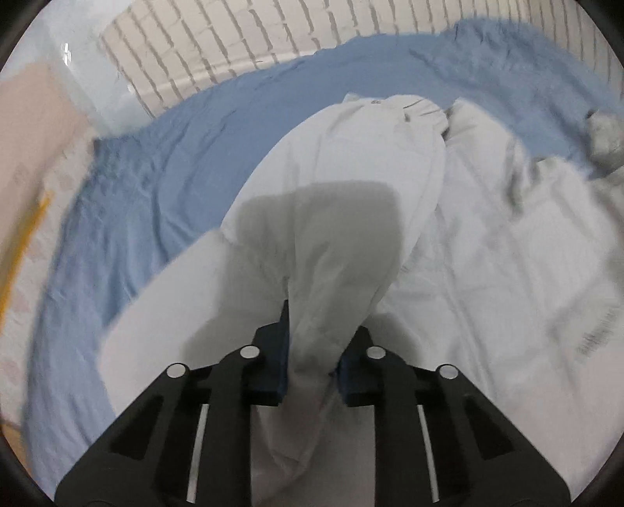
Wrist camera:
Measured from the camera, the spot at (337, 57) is 20.6 inches away.
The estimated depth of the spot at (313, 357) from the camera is 3.5 inches.
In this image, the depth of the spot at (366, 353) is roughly 3.1 inches.
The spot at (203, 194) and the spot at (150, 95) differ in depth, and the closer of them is the spot at (203, 194).
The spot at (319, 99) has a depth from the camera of 16.1 inches.
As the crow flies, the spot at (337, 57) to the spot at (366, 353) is 29.4 inches.
